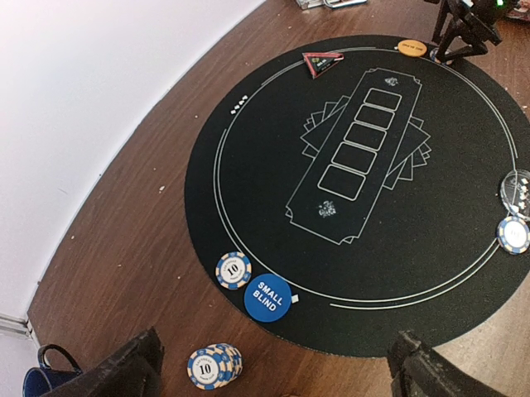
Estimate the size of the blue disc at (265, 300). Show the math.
Physical size ≈ 4.9 cm
Edge pixels: (255, 319), (280, 277)
Apparent size = √((280 − 255)² + (319 − 277)²) = 49 px
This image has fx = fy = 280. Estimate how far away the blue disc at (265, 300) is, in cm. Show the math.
Distance from the camera = focal length × physical size ÷ apparent size = 280 × 4.9 ÷ 49 = 28.0 cm
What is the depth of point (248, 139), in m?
0.37
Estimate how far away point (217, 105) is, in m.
0.43
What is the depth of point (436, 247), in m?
0.24
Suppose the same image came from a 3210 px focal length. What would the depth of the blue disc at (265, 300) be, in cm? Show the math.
Distance from the camera = focal length × physical size ÷ apparent size = 3210 × 4.9 ÷ 49 = 321.0 cm
